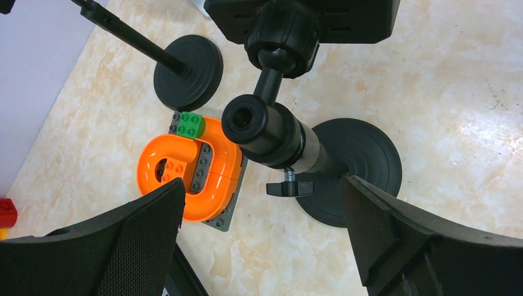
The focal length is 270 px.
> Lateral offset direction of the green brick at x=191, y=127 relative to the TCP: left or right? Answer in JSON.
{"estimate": "left"}
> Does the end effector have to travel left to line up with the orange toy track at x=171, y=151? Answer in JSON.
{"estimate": true}
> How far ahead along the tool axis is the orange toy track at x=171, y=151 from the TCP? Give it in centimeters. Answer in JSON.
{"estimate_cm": 13.6}
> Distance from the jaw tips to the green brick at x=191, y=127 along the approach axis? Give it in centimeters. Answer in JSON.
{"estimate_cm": 14.9}
